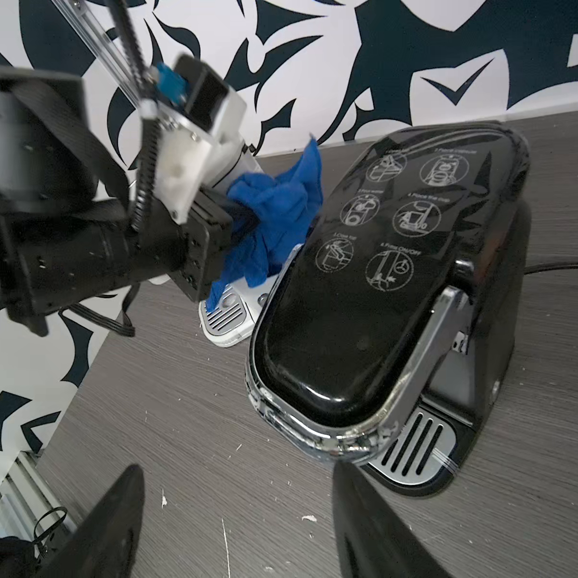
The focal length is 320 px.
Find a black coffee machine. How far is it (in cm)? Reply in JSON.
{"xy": [384, 335], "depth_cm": 15.3}
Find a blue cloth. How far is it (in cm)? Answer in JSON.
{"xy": [284, 199], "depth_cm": 29.2}
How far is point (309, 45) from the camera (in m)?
0.51
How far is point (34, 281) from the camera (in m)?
0.18
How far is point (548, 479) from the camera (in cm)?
26.4
